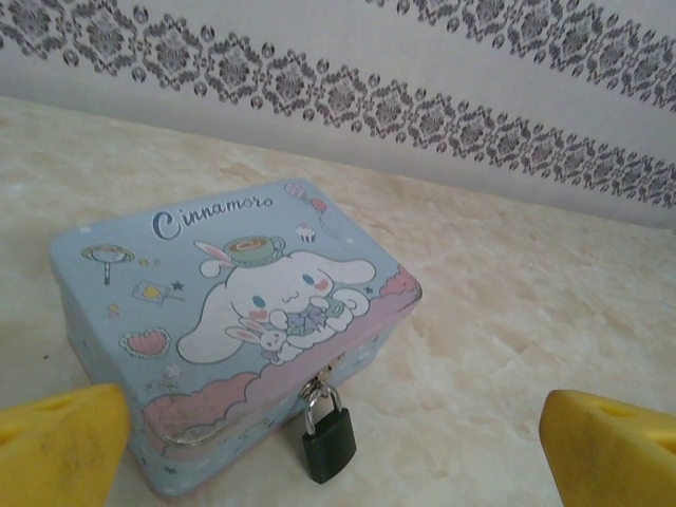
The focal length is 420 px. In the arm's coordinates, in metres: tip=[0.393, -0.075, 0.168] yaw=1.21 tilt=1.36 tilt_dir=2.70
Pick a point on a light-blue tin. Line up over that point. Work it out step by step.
Light-blue tin: pixel (209, 305)
Where the gripper would land: below the picture
Gap right in the picture ≈ -0.036 m
Gap up in the picture ≈ 0.090 m
Picture right, in the arm's axes = (cos(yaw), sin(yaw)) = (cos(1.21), sin(1.21)) = (0.353, 0.936)
Picture up, in the arm's axes = (-sin(yaw), cos(yaw)) = (-0.936, 0.353)
Move = gap right × picture right + gap up × picture up = -0.036 × (0.353, 0.936) + 0.090 × (-0.936, 0.353) = (-0.097, -0.002) m
Target = tip + move = (0.393, -0.075) + (-0.097, -0.002) = (0.296, -0.077) m
Distance to move = √((-0.097)² + (-0.002)²) = 0.097 m
Lined up already (within 0.02 m)? 0.097 ≥ 0.02, so no
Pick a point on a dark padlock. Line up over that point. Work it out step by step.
Dark padlock: pixel (330, 444)
Where the gripper would land: below the picture
Gap right in the picture ≈ 0.044 m
Gap up in the picture ≈ 0.059 m
Picture right, in the arm's axes = (cos(yaw), sin(yaw)) = (cos(1.21), sin(1.21)) = (0.353, 0.936)
Picture up, in the arm's axes = (-sin(yaw), cos(yaw)) = (-0.936, 0.353)
Move = gap right × picture right + gap up × picture up = 0.044 × (0.353, 0.936) + 0.059 × (-0.936, 0.353) = (-0.040, 0.062) m
Target = tip + move = (0.393, -0.075) + (-0.040, 0.062) = (0.353, -0.013) m
Distance to move = √((-0.040)² + 0.062²) = 0.074 m
Lined up already (within 0.02 m)? 0.074 ≥ 0.02, so no
